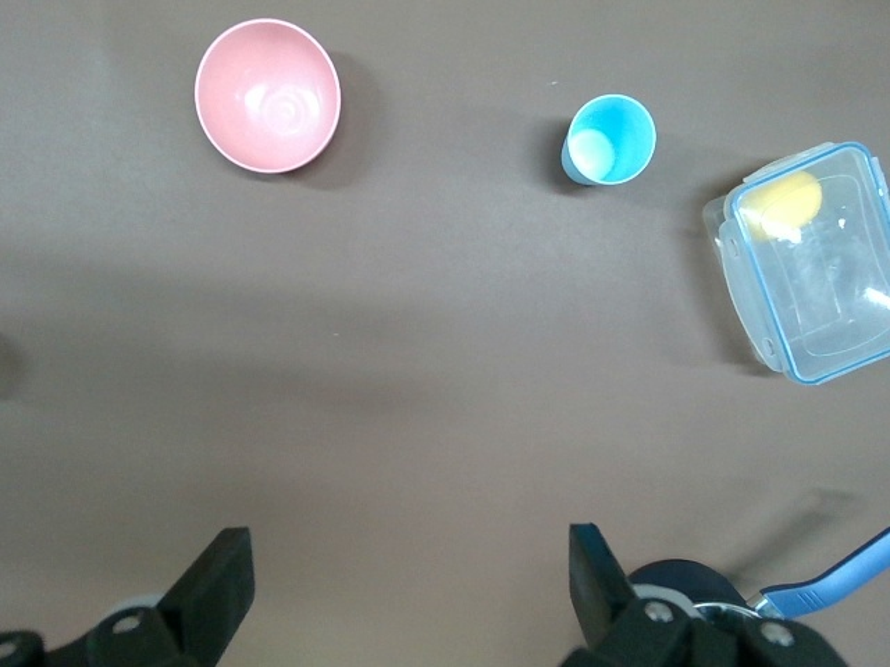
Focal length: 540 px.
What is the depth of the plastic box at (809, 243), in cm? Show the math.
Real size ≈ 21.0 cm
Edges: (780, 159), (853, 368)
Size in the image = √((853 − 780)² + (368 − 159)²) = 221 px
Depth = focal length × real size / size in the image = 540 × 21.0 / 221 = 51.3 cm
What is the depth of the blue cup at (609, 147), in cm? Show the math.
Real size ≈ 8.2 cm
Edges: (609, 95), (609, 184)
Size in the image = 184 − 95 = 89 px
Depth = focal length × real size / size in the image = 540 × 8.2 / 89 = 49.8 cm
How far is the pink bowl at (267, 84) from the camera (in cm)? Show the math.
Real size ≈ 13.3 cm
Edges: (195, 96), (340, 96)
Size in the image = 340 − 195 = 145 px
Depth = focal length × real size / size in the image = 540 × 13.3 / 145 = 49.5 cm
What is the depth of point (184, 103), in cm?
53.8
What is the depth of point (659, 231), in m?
0.555
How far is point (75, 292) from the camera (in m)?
0.567
